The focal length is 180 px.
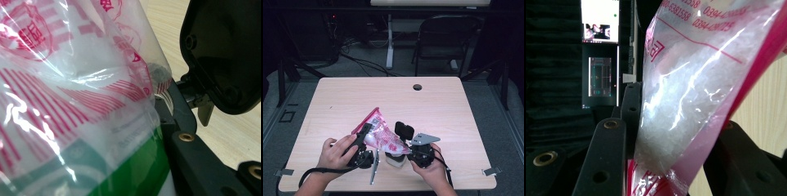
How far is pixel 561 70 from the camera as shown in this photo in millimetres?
1972

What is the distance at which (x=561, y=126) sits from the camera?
79.84 inches

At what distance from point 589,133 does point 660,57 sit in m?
2.199

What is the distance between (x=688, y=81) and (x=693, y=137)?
0.021 metres

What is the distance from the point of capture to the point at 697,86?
6.5 cm

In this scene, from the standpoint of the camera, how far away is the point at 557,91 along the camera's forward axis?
1.988m

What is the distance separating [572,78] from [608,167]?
7.142 feet

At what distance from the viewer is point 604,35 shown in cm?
173.6

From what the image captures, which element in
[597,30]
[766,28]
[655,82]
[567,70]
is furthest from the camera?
[567,70]

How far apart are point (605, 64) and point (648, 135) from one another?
178.5cm

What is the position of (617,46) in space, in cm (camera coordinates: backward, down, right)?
(-175.5, -51.9, -39.0)

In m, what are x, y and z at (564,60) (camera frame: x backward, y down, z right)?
(-1.965, -0.425, -1.052)

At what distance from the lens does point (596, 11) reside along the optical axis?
170.3 centimetres

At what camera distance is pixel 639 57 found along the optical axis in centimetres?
134.8

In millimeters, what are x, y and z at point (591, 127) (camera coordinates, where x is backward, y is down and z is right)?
(-2074, 356, -777)

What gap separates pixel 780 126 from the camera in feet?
0.843

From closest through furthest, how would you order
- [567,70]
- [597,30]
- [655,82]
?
[655,82], [597,30], [567,70]

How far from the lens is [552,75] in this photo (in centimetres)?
196.5

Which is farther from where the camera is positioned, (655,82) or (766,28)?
(655,82)

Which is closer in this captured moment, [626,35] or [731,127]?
[731,127]
